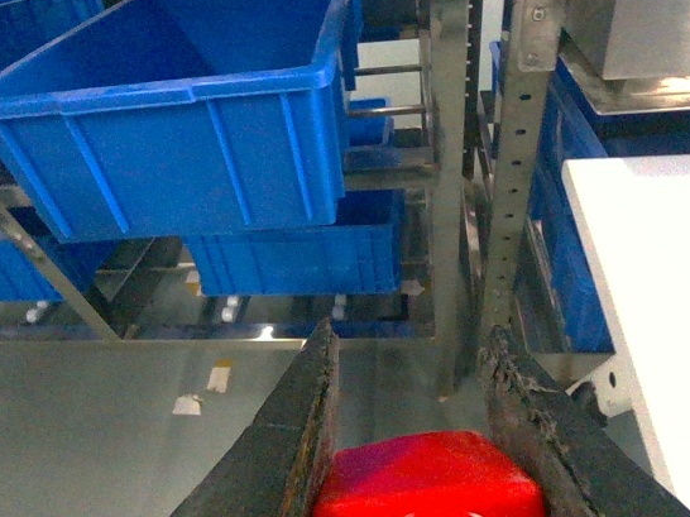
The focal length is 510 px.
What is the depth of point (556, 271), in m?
0.831
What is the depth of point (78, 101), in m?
0.435
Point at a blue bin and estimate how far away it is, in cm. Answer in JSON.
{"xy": [186, 113], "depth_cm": 44.6}
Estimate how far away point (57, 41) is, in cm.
58.1
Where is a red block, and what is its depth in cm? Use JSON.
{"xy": [431, 473], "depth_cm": 7.4}
